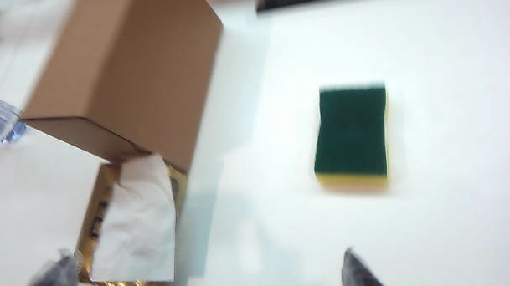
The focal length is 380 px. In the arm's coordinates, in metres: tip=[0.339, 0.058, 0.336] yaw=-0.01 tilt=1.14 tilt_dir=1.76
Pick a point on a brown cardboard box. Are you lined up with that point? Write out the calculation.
Brown cardboard box: at (120, 93)
Going straight down, the gripper lands: below the image
Error right in the image ~ -0.193 m
Error up in the image ~ 0.186 m
Image right, in the arm's axes = (cos(yaw), sin(yaw)) = (cos(-0.01), sin(-0.01)) = (1.000, -0.010)
Image up, in the arm's axes = (-sin(yaw), cos(yaw)) = (0.010, 1.000)
Move = error right * image right + error up * image up = -0.193 * (1.000, -0.010) + 0.186 * (0.010, 1.000) = (-0.191, 0.188) m
New position = tip + move = (0.339, 0.058) + (-0.191, 0.188) = (0.148, 0.246) m
Length of the move = sqrt((-0.191)**2 + 0.188**2) = 0.268 m
Lined up (within 0.02 m)? 0.268 >= 0.02, so no
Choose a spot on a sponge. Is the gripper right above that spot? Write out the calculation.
Sponge: at (351, 147)
Going straight down, the gripper lands: below the image
Error right in the image ~ 0.005 m
Error up in the image ~ 0.150 m
Image right, in the arm's axes = (cos(yaw), sin(yaw)) = (cos(-0.01), sin(-0.01)) = (1.000, -0.010)
Image up, in the arm's axes = (-sin(yaw), cos(yaw)) = (0.010, 1.000)
Move = error right * image right + error up * image up = 0.005 * (1.000, -0.010) + 0.150 * (0.010, 1.000) = (0.007, 0.150) m
New position = tip + move = (0.339, 0.058) + (0.007, 0.150) = (0.346, 0.208) m
Length of the move = sqrt(0.007**2 + 0.150**2) = 0.150 m
Lined up (within 0.02 m)? 0.150 >= 0.02, so no
